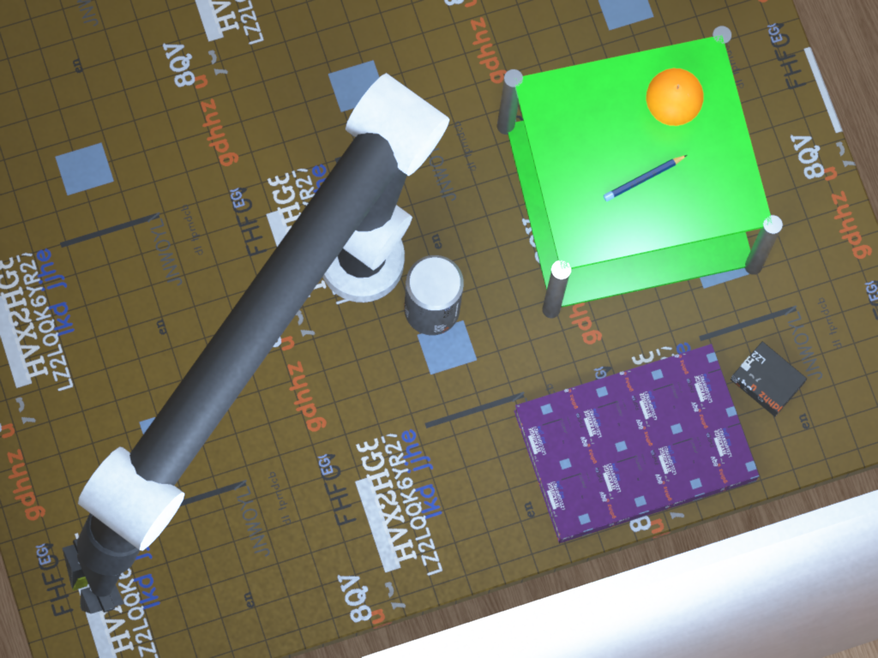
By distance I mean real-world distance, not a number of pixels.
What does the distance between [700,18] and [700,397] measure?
483 mm

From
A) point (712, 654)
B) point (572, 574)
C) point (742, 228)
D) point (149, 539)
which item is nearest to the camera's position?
point (149, 539)

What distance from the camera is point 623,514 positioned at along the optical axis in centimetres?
361.7

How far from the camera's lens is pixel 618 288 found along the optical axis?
145.99 inches

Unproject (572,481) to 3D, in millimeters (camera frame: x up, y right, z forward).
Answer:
(-178, 155, 3625)

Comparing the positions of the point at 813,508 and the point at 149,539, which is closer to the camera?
the point at 149,539

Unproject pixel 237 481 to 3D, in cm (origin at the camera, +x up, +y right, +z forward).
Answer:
(-17.8, -23.5, 364.1)

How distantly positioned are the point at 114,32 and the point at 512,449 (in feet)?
2.304

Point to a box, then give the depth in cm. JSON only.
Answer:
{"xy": [768, 379], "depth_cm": 366.6}

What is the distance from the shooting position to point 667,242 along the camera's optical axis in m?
3.550

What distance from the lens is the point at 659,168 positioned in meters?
3.564

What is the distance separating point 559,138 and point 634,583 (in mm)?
615

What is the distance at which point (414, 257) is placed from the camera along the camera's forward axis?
12.195 ft

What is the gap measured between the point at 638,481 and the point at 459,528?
0.215 m

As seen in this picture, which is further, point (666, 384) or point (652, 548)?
point (652, 548)

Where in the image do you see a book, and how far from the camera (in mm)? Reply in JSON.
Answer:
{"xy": [635, 443], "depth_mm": 3639}

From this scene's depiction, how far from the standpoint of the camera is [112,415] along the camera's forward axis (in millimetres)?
3657

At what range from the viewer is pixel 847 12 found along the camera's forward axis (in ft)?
15.568

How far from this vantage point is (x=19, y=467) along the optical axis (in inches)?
143.20
